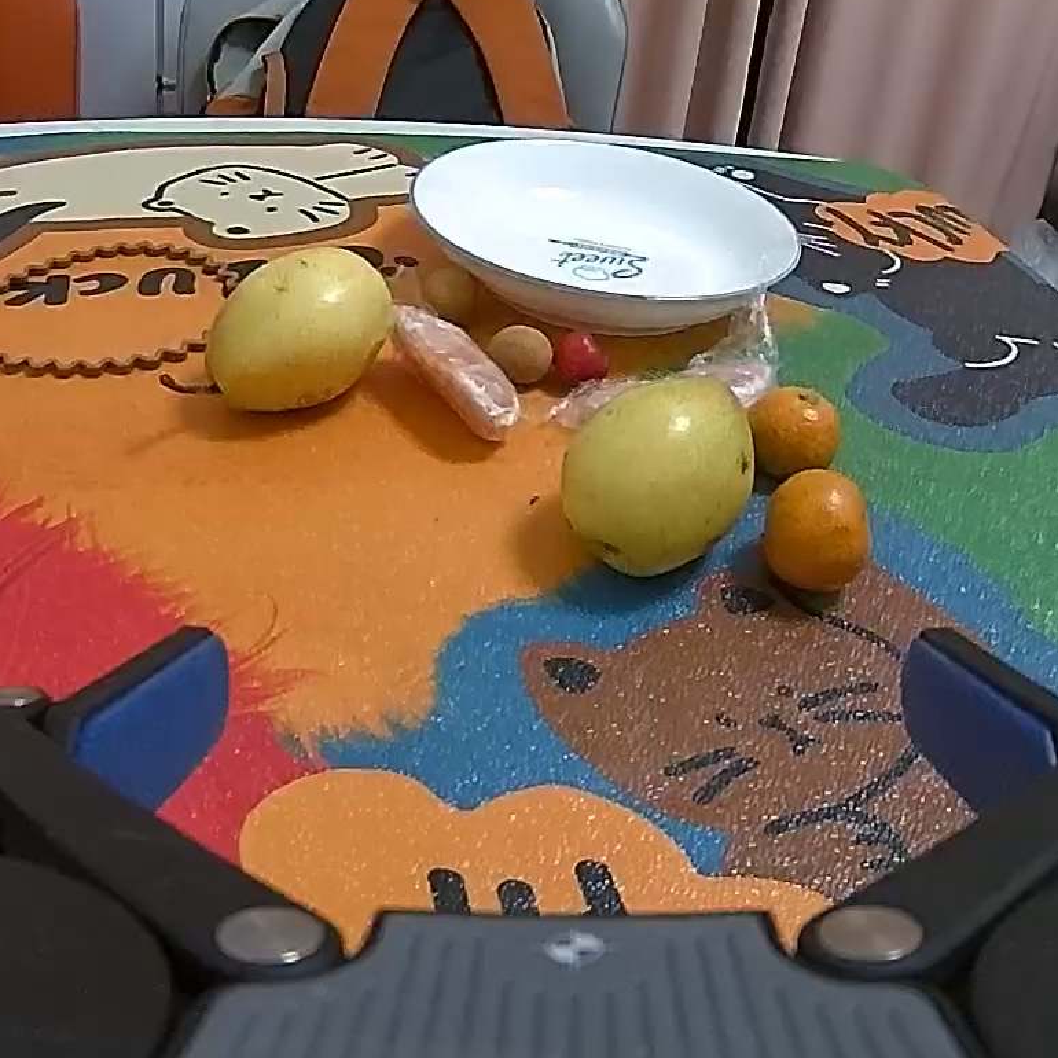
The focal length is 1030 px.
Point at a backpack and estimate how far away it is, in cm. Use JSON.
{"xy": [432, 44], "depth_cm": 95.5}
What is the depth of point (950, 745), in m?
0.120
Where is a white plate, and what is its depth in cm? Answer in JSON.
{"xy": [592, 235], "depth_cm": 57.9}
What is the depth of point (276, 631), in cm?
30.8
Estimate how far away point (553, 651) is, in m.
0.320
